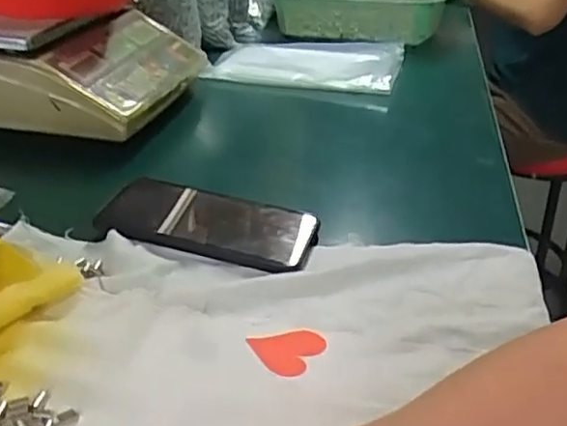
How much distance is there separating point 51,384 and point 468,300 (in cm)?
26.7

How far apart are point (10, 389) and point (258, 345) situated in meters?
0.14

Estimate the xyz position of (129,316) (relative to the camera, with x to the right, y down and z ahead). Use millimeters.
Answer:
(-94, 63, 403)

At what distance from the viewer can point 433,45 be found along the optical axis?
1.07 m

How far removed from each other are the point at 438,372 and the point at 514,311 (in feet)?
0.28

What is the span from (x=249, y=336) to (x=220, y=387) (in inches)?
1.96

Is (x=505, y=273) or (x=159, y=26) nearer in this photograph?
(x=505, y=273)

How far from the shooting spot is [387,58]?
925mm

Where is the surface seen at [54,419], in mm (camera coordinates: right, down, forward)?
(-118, 106, 339)

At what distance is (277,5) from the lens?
1.06 m

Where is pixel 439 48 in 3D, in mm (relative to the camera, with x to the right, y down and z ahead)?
(256, -271, 1082)

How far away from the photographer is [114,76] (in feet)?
2.14

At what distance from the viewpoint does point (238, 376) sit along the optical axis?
0.37 m

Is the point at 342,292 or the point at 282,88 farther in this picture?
the point at 282,88

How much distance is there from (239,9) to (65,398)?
846 millimetres

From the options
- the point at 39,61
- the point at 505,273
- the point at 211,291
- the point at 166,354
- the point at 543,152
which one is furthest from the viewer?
the point at 543,152

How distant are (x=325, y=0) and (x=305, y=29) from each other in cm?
6.9

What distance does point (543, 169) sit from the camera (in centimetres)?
145.7

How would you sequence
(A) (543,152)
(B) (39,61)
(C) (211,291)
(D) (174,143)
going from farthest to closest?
(A) (543,152), (D) (174,143), (B) (39,61), (C) (211,291)

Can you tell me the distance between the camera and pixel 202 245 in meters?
0.48

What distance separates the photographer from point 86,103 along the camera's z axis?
61.6 cm

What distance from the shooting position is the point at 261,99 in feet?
2.79

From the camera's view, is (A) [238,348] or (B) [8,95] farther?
(B) [8,95]
